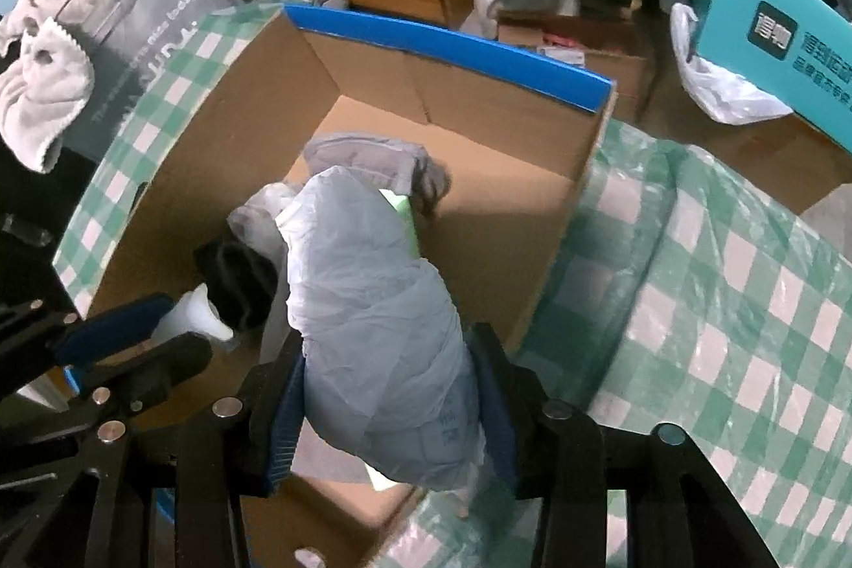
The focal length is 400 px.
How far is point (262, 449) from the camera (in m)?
0.07
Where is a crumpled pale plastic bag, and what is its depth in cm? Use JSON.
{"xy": [374, 307], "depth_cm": 9.1}
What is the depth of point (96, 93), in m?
0.41
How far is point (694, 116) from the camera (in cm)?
40.5
